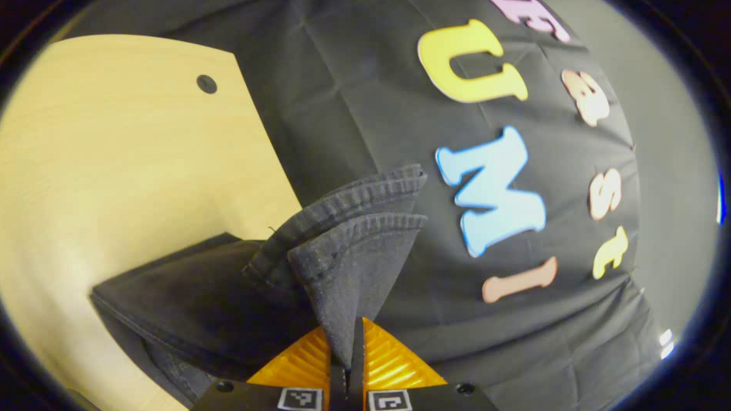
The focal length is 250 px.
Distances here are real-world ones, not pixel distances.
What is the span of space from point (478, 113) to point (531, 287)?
2.514 feet

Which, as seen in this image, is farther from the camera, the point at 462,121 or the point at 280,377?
the point at 462,121

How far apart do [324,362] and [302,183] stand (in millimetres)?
757

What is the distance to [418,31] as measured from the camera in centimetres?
65.8

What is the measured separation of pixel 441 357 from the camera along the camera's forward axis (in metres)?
0.71

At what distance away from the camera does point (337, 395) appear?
6.6 cm

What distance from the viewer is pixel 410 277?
79.4cm

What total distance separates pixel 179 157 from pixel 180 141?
0.129ft

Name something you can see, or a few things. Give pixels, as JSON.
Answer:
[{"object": "dark charcoal denim jeans", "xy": [197, 300]}, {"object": "pale wooden table", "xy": [111, 162]}]

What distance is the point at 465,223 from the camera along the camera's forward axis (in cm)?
74.2

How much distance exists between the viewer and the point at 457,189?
741 mm

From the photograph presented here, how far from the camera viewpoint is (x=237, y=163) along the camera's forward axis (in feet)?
1.62

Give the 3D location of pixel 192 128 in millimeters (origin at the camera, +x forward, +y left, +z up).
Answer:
(372, 331, 174)

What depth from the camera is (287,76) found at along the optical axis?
0.75 m

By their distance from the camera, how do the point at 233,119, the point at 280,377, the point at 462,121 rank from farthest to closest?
the point at 462,121
the point at 233,119
the point at 280,377

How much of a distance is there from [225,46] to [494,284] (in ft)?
5.25

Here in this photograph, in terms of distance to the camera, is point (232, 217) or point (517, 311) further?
point (517, 311)

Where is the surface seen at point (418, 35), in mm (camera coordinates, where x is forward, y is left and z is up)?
(664, -199, 680)
